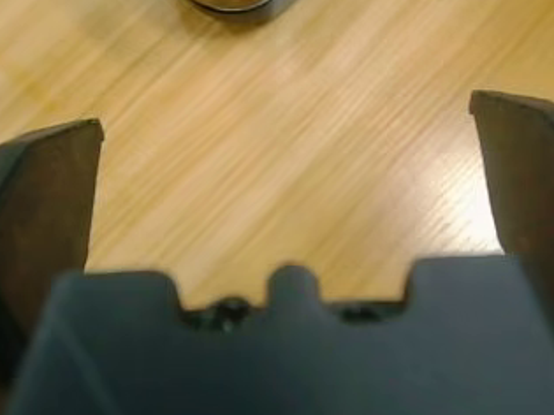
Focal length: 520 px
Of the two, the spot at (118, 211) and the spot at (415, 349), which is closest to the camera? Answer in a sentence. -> The spot at (415, 349) is nearer the lens.
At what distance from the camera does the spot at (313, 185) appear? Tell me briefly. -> Roughly 26.3 cm.
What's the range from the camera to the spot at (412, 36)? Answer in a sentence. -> The camera is 27.6 cm from the spot at (412, 36).
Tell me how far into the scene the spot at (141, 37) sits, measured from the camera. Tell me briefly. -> Estimated at 28.3 cm.
